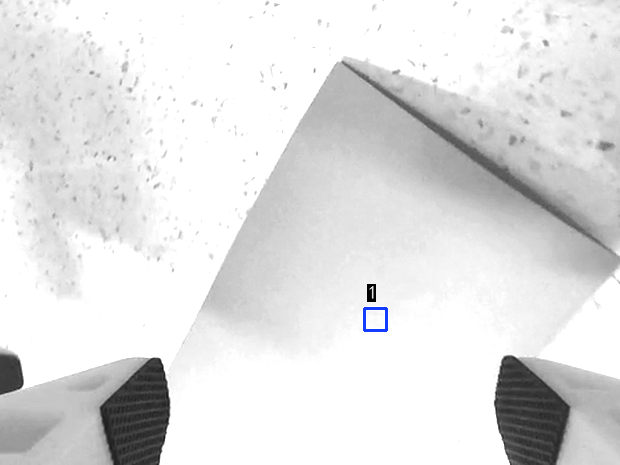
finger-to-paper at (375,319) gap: 0.065 m.
